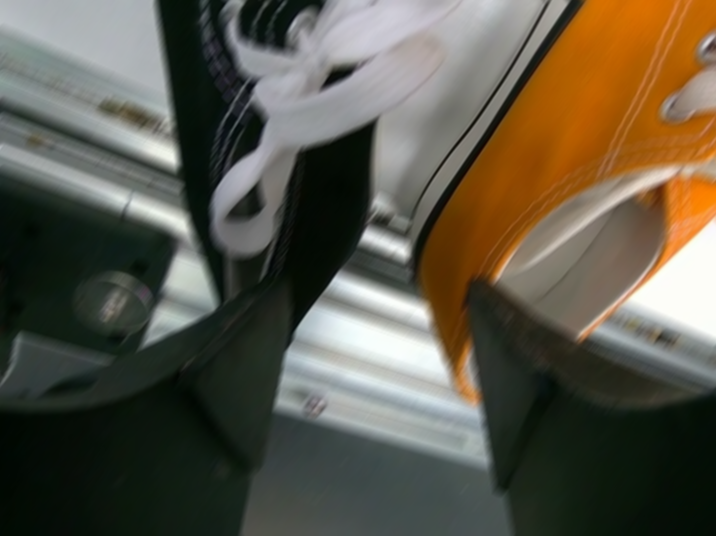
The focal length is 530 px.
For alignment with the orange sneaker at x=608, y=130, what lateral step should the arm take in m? right by 0.06
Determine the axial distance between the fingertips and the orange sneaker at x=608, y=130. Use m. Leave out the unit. 0.03
